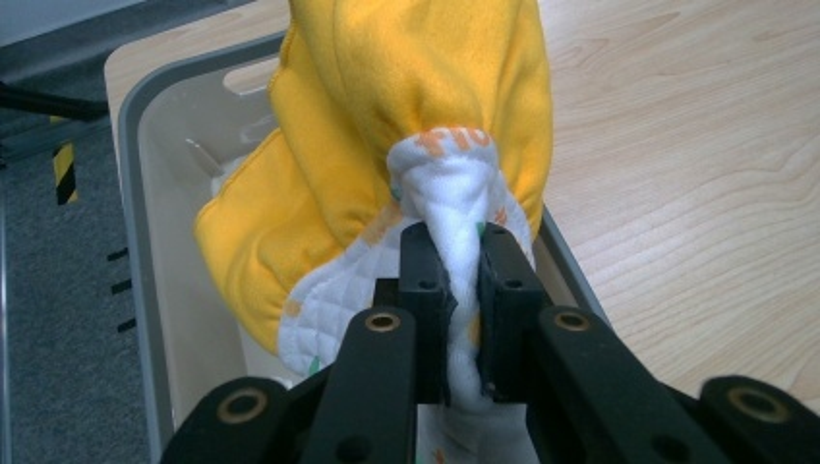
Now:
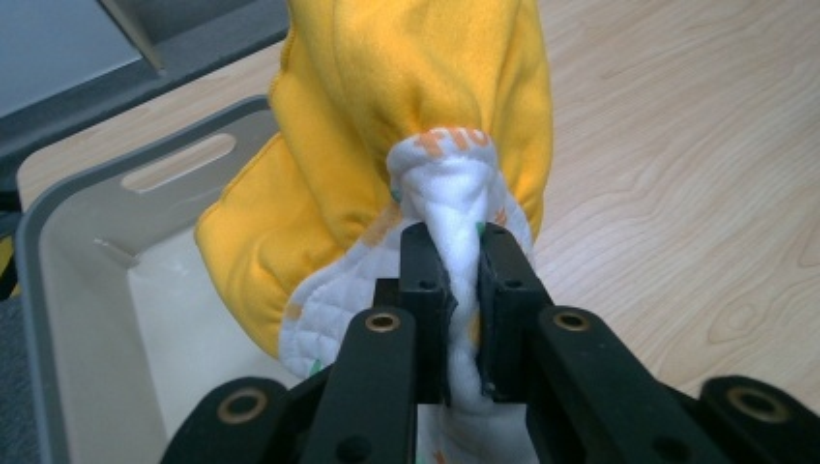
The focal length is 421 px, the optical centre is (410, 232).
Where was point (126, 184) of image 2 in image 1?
[225, 83]
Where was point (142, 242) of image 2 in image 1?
[229, 151]
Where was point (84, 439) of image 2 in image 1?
[176, 342]
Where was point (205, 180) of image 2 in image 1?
hidden
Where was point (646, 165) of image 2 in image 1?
[801, 144]
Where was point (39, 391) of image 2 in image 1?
[138, 283]
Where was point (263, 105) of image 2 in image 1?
hidden
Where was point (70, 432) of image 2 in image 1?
[165, 331]
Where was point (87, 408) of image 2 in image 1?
[179, 311]
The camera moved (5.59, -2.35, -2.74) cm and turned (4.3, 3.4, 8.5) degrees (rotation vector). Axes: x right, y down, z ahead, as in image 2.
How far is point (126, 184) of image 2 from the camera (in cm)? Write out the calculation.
In image 1: (225, 83)
Lens distortion: small
Corrected for the turn = (225, 83) rotated by (-4.3, -3.4, -8.5) degrees = (181, 145)
Shift in x = 181 - 126 = 55 px
Pixels from centre = 181 - 410 = -229 px
Depth = (focal length * move right - pixels from centre * move ahead) / shift = (421 * 5.59 - (-229) * (-2.74)) / 55 = (2353.39 - 627.46) / 55 = 1725.93 / 55 = 31.4 cm
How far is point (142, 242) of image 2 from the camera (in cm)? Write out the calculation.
In image 1: (229, 151)
Lens distortion: small
Corrected for the turn = (229, 151) rotated by (-4.3, -3.4, -8.5) degrees = (193, 211)
Shift in x = 193 - 142 = 51 px
Pixels from centre = 193 - 410 = -217 px
Depth = (focal length * move right - pixels from centre * move ahead) / shift = (421 * 5.59 - (-217) * (-2.74)) / 51 = (2353.39 - 594.58) / 51 = 1758.81 / 51 = 34.5 cm
